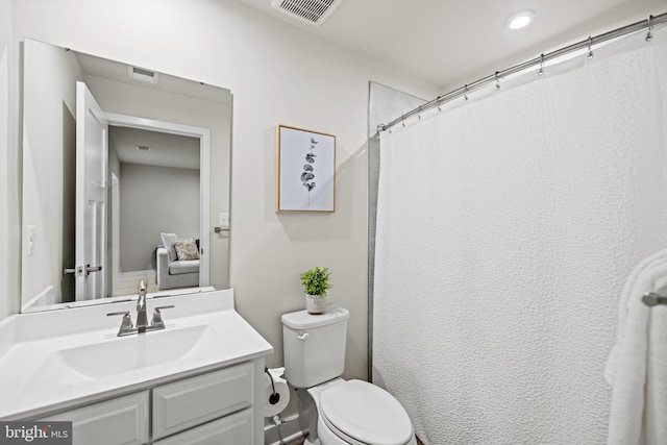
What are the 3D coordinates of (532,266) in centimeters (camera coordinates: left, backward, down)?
(-78, -119, 17)

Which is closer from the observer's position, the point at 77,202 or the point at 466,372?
the point at 77,202

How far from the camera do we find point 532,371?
1188 mm

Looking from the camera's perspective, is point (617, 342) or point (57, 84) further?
point (57, 84)

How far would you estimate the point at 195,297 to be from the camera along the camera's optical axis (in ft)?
4.73

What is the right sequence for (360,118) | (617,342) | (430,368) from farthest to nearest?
(360,118)
(430,368)
(617,342)

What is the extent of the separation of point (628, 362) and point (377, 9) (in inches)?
70.8

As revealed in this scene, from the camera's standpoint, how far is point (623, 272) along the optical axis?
947mm

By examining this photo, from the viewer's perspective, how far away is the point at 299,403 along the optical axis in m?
1.77

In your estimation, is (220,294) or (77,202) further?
(220,294)

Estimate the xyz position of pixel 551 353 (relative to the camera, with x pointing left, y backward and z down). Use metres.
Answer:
(-0.82, -1.13, 0.49)

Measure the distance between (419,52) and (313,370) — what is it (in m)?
2.09

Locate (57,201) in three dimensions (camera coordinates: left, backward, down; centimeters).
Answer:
(108, -118, -8)

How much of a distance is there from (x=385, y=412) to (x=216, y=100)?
5.50ft

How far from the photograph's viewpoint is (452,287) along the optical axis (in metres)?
1.49

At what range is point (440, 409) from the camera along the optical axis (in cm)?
154

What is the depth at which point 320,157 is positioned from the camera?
1827mm

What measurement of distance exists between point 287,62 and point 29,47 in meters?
1.08

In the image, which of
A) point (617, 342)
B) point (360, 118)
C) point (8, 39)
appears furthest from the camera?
point (360, 118)

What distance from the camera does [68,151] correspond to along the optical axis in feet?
3.91

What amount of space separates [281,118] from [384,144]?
678 mm

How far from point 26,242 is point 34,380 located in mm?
519

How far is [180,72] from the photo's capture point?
4.65 feet
